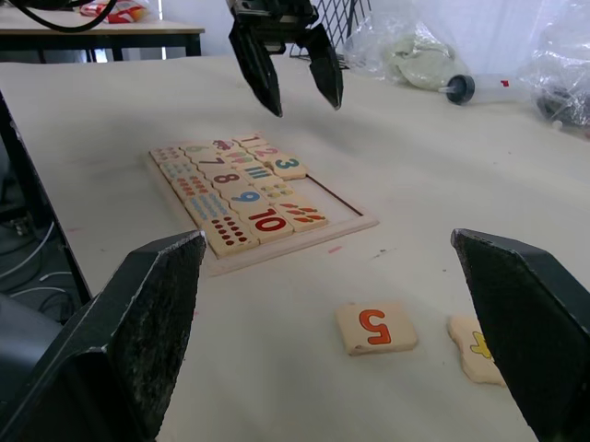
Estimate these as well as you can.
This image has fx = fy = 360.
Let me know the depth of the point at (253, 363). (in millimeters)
158 millimeters

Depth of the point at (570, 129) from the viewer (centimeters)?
48.3 centimeters

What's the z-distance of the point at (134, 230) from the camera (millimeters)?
239 millimeters

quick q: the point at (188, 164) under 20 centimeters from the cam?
no

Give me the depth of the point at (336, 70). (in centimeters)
32.1 centimeters

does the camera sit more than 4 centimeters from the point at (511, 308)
yes

